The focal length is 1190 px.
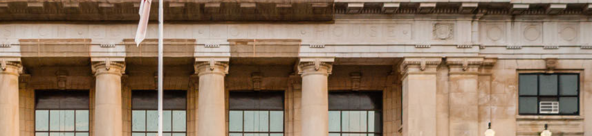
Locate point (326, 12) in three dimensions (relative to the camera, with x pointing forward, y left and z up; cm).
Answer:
(3415, -84, 157)

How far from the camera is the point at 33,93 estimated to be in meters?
36.6

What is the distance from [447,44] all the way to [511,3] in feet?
6.87

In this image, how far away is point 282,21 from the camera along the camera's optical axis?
34347 mm

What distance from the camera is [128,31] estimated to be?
34.0 m

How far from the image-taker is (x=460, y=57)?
3466cm

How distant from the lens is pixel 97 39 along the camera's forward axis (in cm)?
3390

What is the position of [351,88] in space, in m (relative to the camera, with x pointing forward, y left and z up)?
(37.60, -1.72, -0.64)

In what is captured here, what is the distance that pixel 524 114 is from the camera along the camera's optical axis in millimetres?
35451

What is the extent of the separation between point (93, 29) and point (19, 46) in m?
2.20

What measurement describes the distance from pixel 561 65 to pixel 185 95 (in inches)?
447

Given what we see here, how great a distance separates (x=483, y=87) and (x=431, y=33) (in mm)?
2190

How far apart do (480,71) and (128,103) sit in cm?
1082

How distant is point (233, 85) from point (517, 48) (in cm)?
863

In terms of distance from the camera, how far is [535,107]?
116 ft

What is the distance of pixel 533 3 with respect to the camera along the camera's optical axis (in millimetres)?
34486

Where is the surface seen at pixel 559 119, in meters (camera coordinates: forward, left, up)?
(35.18, -7.51, -1.47)

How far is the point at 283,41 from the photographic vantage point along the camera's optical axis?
3430cm
